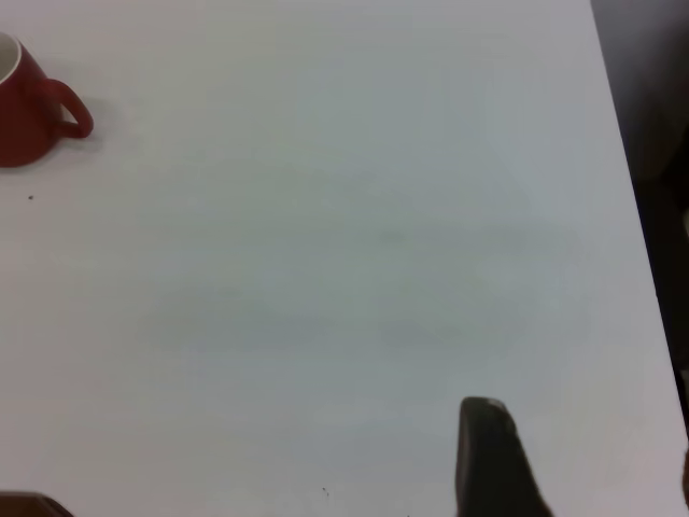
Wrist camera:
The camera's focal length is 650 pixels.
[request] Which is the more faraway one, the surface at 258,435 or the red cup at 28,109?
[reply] red cup at 28,109
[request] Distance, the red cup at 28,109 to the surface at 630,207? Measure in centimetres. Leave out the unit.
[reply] 51.4
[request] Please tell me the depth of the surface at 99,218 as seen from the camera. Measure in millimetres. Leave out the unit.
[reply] 566
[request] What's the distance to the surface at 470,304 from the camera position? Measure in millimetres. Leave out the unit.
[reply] 525
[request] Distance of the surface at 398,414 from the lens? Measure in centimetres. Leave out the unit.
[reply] 48.2
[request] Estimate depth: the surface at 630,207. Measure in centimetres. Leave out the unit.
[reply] 56.8
